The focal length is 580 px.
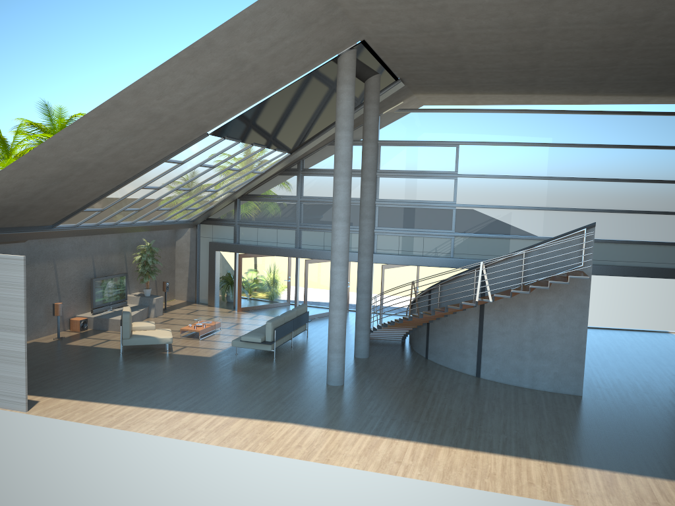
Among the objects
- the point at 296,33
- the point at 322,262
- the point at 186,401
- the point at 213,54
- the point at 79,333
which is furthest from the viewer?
the point at 322,262

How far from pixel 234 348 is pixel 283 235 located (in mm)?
5397

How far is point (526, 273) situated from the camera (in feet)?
40.9

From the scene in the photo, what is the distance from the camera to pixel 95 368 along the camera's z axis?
42.5ft

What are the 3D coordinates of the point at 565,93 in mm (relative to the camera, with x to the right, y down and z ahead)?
(6471, -4510, 16562)

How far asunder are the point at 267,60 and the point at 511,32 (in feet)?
15.0

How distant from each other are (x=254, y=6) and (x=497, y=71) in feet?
24.7

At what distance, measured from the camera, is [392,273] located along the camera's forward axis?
18.3m

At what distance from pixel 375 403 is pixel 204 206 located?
1018 centimetres

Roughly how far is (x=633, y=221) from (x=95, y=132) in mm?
14624

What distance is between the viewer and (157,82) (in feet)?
31.0

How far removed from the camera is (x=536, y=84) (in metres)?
15.4

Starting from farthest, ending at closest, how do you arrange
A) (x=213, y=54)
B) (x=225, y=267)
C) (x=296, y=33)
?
(x=225, y=267), (x=296, y=33), (x=213, y=54)

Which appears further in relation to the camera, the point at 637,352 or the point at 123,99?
the point at 637,352

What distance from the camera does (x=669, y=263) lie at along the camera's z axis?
669 inches

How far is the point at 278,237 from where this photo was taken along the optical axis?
766 inches

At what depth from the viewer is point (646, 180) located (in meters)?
16.8

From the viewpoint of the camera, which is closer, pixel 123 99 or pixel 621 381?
pixel 123 99

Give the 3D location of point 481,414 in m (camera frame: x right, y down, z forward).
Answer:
(2.70, 3.03, 10.94)

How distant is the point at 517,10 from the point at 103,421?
32.1 ft

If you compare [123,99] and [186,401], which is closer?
[123,99]

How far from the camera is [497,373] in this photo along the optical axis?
1296 centimetres

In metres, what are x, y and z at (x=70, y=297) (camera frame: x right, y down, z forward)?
(-7.51, 1.25, 16.42)
